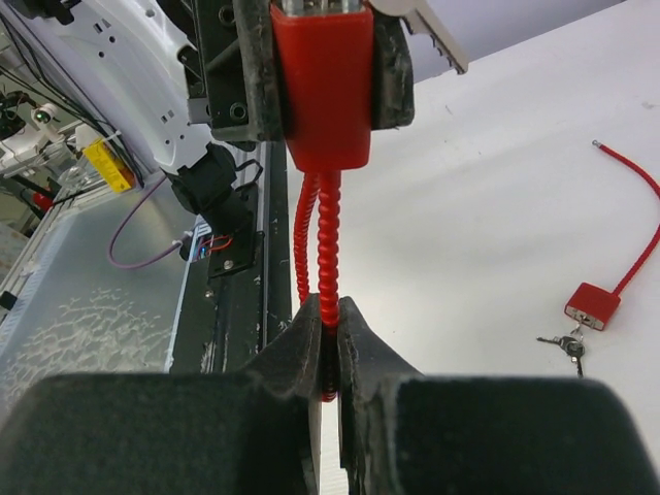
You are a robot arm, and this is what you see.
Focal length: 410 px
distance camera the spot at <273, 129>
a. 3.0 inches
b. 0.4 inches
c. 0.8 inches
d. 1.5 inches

a

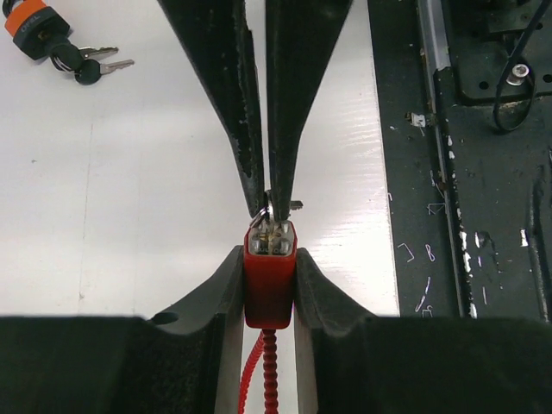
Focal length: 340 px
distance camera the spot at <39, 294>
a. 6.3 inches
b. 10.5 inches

b

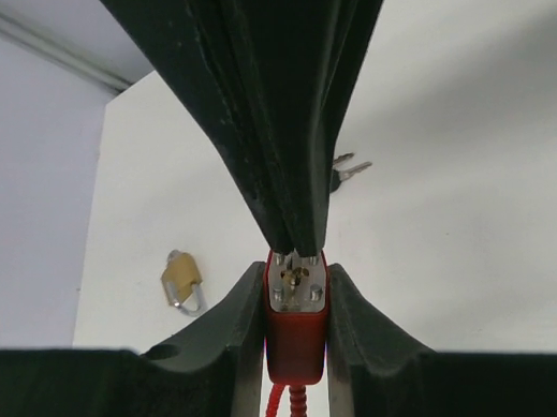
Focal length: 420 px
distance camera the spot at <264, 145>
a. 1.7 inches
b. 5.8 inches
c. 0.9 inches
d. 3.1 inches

d

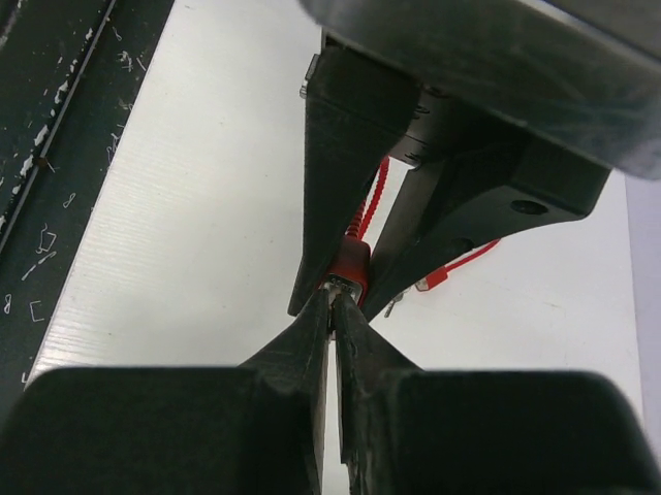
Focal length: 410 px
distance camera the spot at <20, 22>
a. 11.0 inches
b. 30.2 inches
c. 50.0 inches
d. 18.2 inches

a

